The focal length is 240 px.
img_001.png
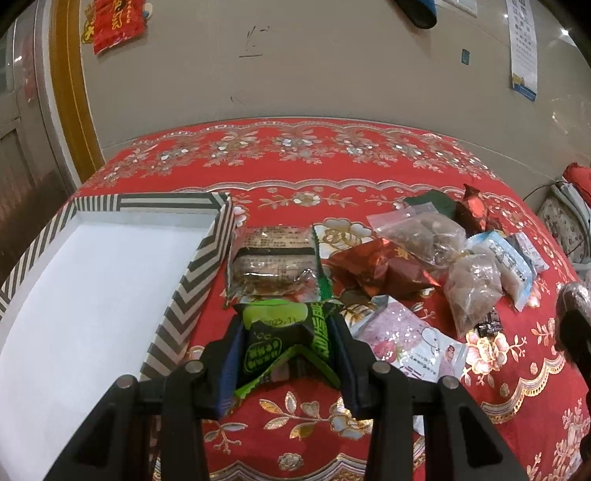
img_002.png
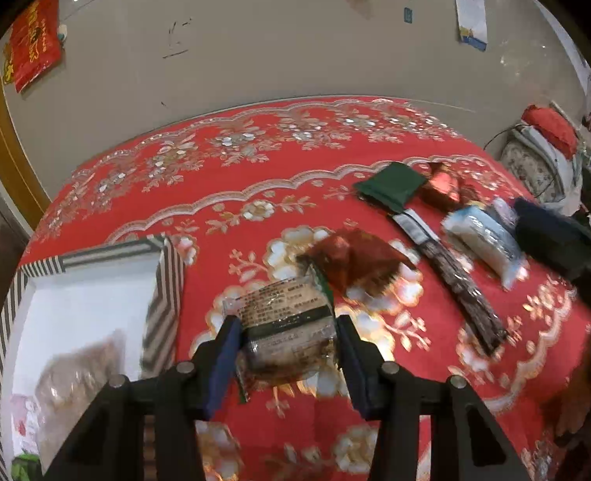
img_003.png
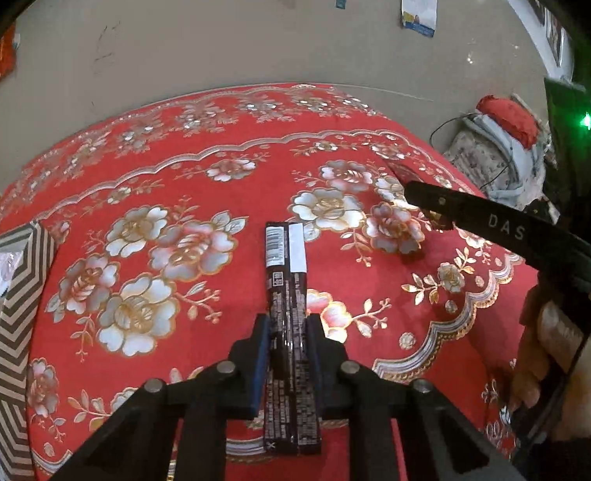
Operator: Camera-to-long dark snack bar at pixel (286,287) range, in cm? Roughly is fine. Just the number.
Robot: 13
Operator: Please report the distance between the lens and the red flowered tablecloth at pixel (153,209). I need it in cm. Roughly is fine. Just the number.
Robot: 18
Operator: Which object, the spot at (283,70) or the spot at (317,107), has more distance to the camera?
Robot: spot at (283,70)
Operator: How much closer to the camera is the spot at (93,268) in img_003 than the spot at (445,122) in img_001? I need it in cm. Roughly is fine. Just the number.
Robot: 39
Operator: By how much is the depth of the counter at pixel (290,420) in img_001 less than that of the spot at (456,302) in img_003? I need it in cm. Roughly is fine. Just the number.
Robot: 5
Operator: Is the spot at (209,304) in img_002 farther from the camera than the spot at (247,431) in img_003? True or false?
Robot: True
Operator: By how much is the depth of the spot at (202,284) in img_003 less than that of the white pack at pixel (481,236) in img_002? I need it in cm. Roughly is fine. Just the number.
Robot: 2
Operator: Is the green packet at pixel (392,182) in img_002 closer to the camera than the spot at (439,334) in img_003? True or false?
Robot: False
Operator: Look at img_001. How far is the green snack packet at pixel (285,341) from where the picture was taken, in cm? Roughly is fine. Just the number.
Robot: 9
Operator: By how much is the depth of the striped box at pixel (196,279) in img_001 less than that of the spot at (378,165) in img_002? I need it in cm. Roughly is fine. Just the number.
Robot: 13
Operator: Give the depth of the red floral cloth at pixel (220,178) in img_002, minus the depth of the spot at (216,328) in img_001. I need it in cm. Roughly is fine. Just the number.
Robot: 12
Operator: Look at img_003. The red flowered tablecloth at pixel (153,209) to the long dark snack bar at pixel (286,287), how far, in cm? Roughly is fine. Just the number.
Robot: 14
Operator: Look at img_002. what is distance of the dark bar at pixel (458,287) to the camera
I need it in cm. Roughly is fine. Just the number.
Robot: 14
